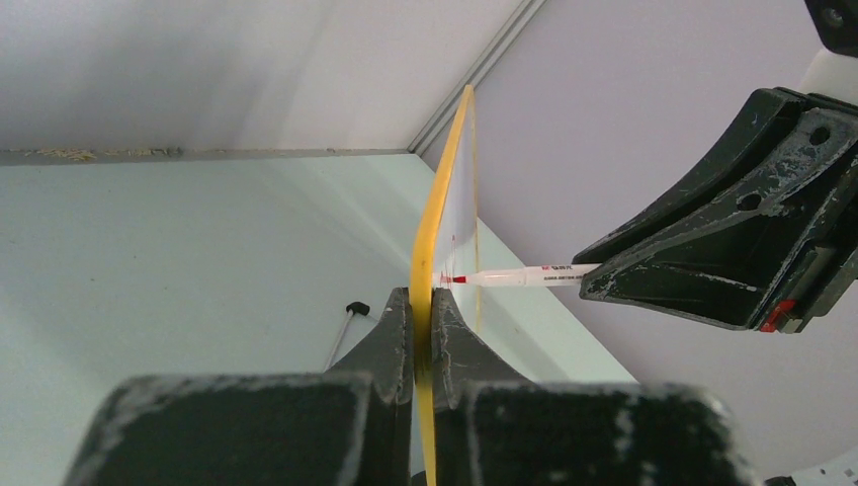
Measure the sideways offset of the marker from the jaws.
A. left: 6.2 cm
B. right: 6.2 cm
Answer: B.
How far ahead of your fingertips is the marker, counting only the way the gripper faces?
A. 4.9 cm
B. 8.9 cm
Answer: A.
